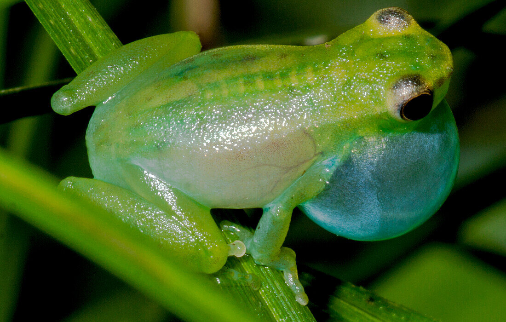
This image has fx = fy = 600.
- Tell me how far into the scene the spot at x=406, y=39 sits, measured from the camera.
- 37mm.
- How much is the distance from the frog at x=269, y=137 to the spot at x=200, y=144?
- 4mm.
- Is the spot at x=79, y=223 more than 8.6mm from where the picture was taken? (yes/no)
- Yes.
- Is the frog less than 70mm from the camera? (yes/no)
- Yes.
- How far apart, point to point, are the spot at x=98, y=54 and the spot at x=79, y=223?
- 22mm.
